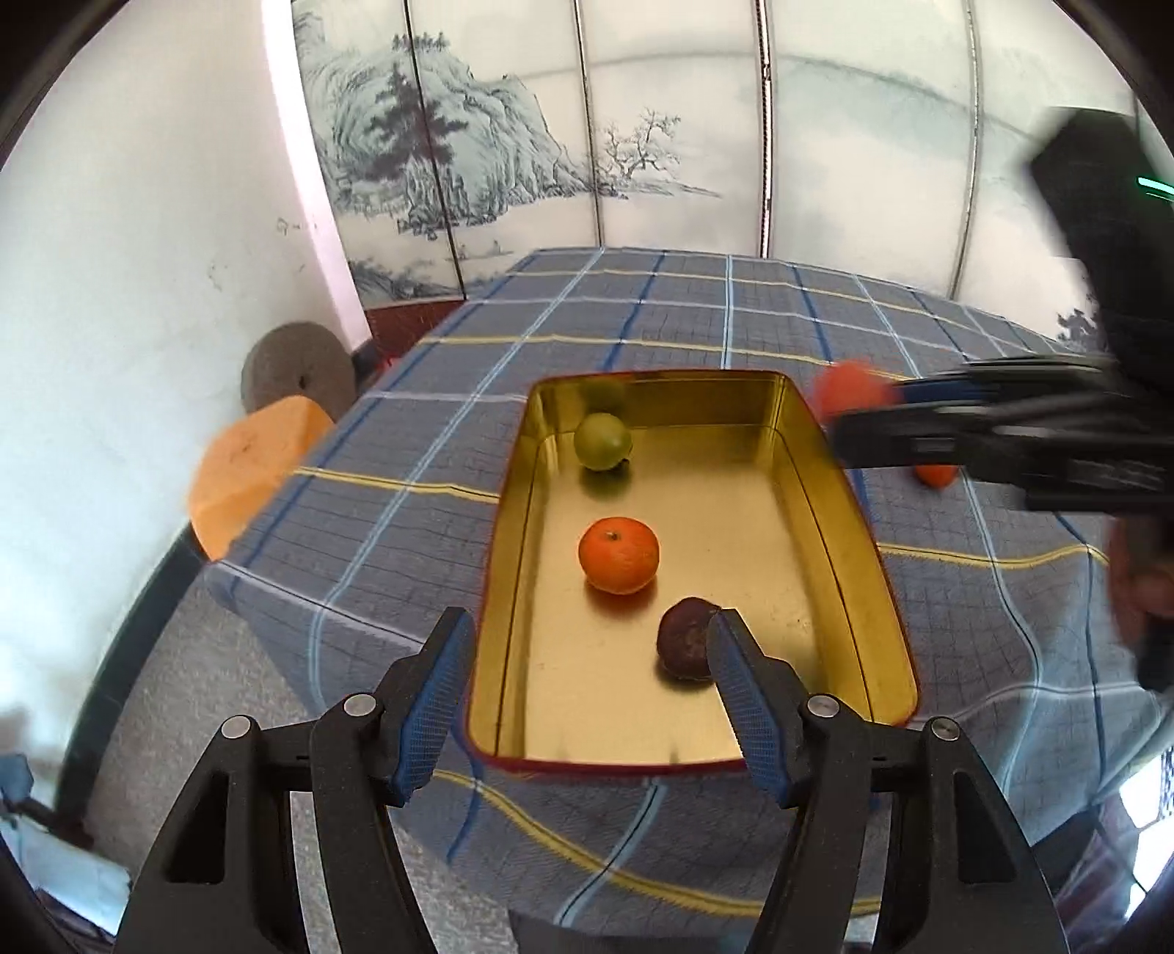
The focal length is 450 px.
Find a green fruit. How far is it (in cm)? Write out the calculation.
Pixel: (602, 441)
Endpoints: (603, 412), (603, 472)
Size in pixels = 472 - 412 = 60 px
True size ≈ 3.8 cm
Distance = focal length × true size / size in pixels = 450 × 3.8 / 60 = 28.5 cm
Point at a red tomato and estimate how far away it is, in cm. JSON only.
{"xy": [852, 390], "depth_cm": 13.0}
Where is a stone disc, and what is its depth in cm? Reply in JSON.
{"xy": [298, 368], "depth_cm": 129.1}
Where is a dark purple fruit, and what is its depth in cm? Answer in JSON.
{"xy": [684, 637], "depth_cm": 18.8}
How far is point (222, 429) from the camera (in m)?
1.125
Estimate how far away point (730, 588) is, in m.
0.230
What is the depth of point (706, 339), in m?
0.419
